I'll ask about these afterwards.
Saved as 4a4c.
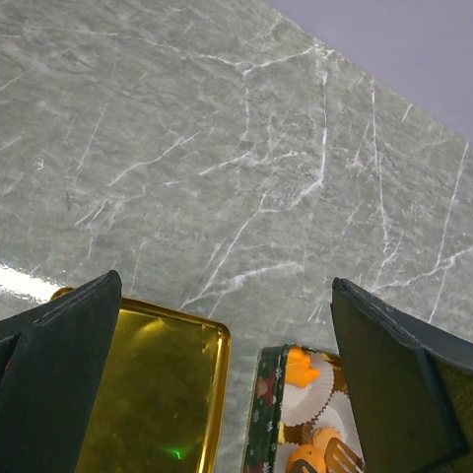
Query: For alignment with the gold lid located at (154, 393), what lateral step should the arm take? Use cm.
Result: left 7.4
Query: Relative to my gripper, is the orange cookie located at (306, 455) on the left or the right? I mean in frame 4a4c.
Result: right
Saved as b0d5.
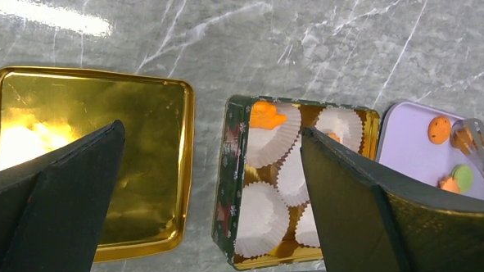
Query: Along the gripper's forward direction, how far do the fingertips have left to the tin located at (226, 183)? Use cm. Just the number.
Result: 5.8
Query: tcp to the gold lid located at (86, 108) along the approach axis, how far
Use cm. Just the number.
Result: 9.4
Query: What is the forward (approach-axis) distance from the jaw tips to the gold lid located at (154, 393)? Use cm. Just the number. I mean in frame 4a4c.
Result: 3.4
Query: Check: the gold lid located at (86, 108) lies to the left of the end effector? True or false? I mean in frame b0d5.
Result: true
